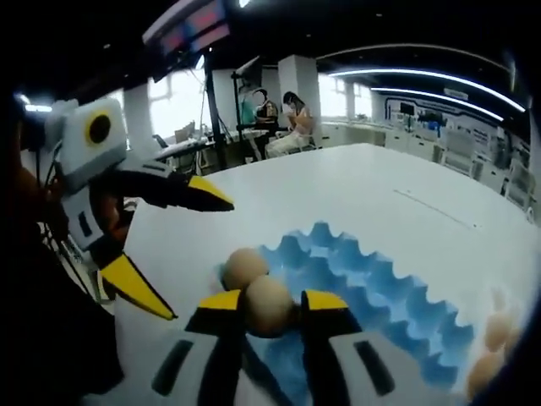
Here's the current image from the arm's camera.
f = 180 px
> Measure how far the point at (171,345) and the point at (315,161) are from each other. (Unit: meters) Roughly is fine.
The distance is about 0.63 meters.
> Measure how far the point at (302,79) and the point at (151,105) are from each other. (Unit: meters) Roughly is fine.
The distance is about 3.54 meters.
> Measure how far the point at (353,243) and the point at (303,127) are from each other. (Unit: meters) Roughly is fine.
The distance is about 2.14 meters.
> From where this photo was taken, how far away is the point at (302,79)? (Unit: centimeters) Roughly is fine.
It's 332 centimeters away.
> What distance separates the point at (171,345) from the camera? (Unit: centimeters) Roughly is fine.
5 centimeters, roughly.
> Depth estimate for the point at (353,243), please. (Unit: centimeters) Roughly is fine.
Maybe 18 centimeters.
